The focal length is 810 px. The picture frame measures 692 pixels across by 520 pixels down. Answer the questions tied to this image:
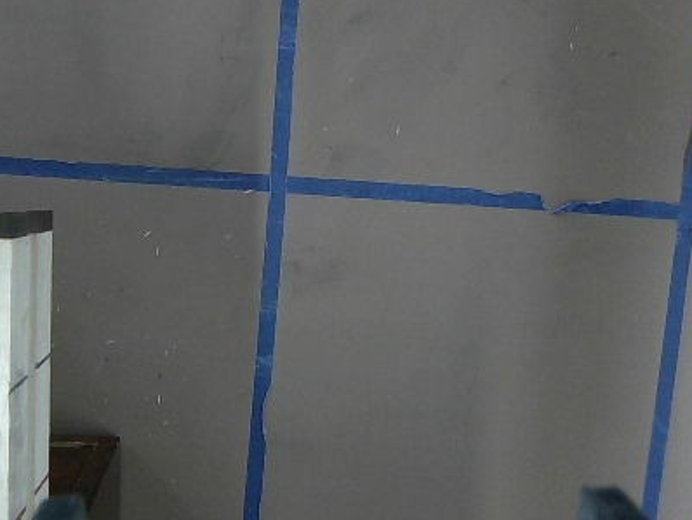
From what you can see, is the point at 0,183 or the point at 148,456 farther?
the point at 148,456

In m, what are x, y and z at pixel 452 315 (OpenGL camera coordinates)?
(0.062, -0.032, -0.482)

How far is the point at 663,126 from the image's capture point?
0.480 m

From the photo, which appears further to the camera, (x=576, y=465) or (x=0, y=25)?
(x=576, y=465)

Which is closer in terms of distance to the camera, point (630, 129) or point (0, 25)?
point (0, 25)

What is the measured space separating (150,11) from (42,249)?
6.16 inches

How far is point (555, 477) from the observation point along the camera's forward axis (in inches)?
19.87

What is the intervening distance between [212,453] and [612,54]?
0.326 metres

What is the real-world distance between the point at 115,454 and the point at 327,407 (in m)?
0.128

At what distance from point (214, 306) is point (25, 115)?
0.501 ft

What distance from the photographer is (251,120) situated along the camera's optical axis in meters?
0.451

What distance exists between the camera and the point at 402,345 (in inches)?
18.95

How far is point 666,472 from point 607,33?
262mm

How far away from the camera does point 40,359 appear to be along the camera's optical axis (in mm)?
352

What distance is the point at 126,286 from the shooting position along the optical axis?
457 mm

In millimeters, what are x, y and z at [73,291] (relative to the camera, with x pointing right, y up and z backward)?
(-156, -18, -454)

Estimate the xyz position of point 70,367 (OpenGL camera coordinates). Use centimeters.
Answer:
(-16.0, -6.3, -46.0)

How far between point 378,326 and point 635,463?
0.177 meters

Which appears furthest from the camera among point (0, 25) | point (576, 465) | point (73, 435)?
point (576, 465)

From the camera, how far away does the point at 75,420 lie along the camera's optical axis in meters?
0.465

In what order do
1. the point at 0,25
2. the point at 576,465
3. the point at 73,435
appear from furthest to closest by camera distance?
the point at 576,465 > the point at 73,435 > the point at 0,25

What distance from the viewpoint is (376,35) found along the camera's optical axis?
45.2 cm

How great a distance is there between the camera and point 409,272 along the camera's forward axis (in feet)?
1.559
